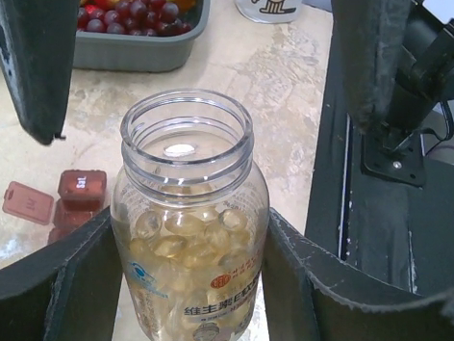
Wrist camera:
### If the only one of the lid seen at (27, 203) and the bottle seen at (189, 206) left unmoved is the one nearest the lens, is the lid left unmoved?
A. yes
B. no
B.

### If a robot mixed up left and right and fetched what it thought was the left one of the lid and the bottle seen at (189, 206) in this image, which would it bring, the lid or the bottle seen at (189, 206)?
A. the bottle
B. the lid
A.

### Suppose the right arm holds the bottle seen at (189, 206) and the left arm holds the lid, each across its width. Which arm has its fingers closer together, right arm or left arm?
A. left arm
B. right arm
A.

### Would the lid have to shift right in the image to move horizontally toward the bottle seen at (189, 206)?
A. no
B. yes
B.

### If a gripper carried one of them right in front of its camera, which would leave more of the scene visible, the bottle seen at (189, 206) or the lid?
A. the bottle
B. the lid
B.

